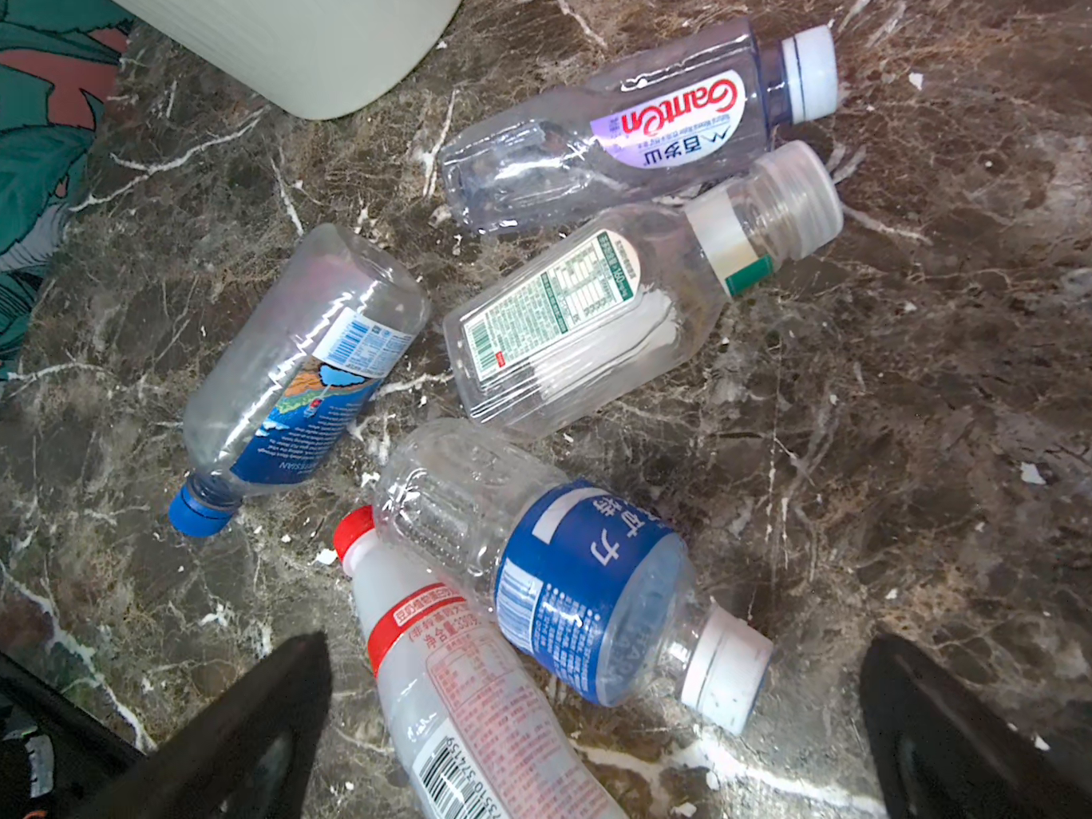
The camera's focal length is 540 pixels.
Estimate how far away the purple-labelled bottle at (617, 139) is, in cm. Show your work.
Physical span ≈ 18.0 cm
Edges: (448, 202), (835, 58)
Span in pixels = √((835 − 448)² + (202 − 58)²) = 413 px
Depth = focal length × physical span ÷ span in pixels = 540 × 18.0 ÷ 413 = 23.5 cm
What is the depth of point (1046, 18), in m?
0.22
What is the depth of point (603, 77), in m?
0.24
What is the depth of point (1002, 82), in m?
0.22
